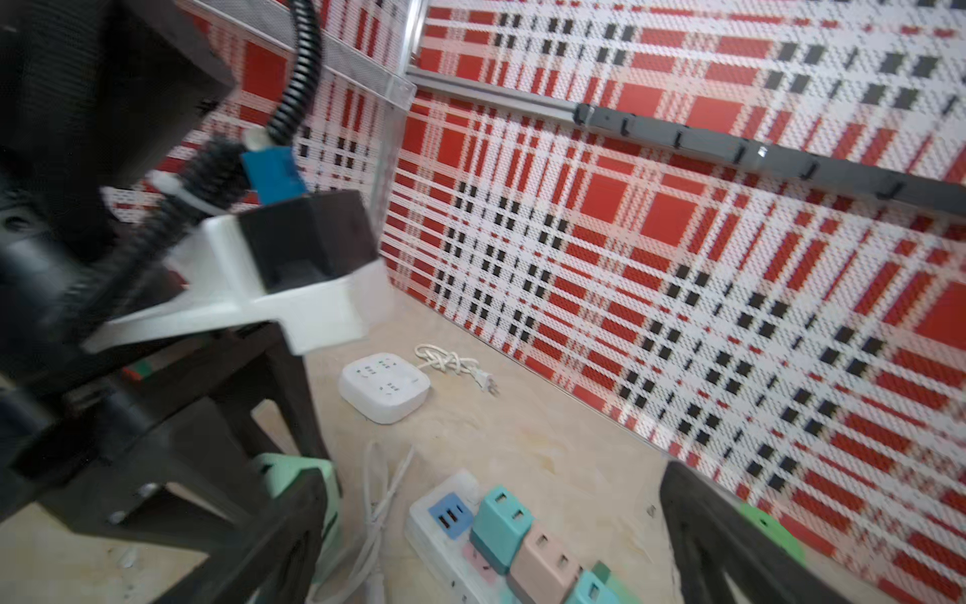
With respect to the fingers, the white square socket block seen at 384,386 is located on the left.
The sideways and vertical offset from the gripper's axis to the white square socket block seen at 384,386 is 13.2cm to the left and 20.8cm down.
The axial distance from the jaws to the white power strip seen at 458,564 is 8.8cm.
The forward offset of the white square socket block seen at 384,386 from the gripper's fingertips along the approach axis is 27.9cm.
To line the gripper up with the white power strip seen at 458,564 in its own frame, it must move 21.3cm down.
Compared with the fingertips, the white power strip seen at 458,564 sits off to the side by 2.3cm to the left.
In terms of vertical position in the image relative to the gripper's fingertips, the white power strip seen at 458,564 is further down.
